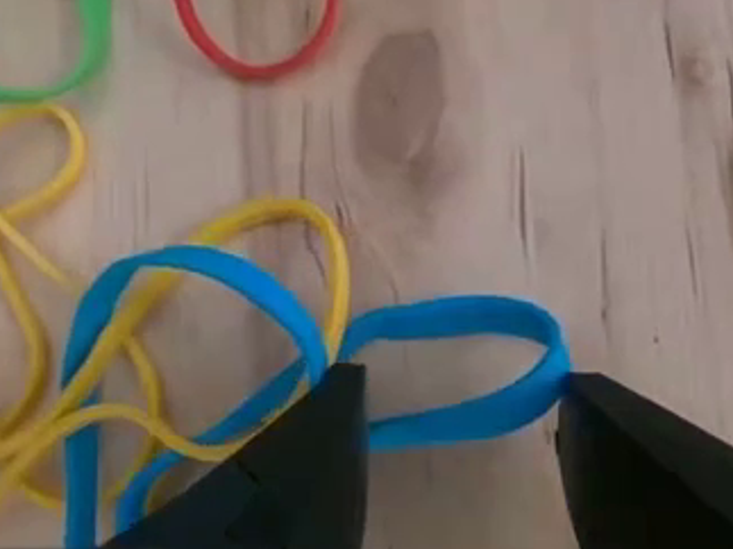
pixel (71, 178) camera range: 139 mm.
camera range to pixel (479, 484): 115 mm.
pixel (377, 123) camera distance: 130 mm.
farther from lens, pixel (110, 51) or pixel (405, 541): Pixel (110, 51).
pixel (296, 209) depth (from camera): 128 mm.
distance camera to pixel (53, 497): 128 mm.
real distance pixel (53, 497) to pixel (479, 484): 73 mm.
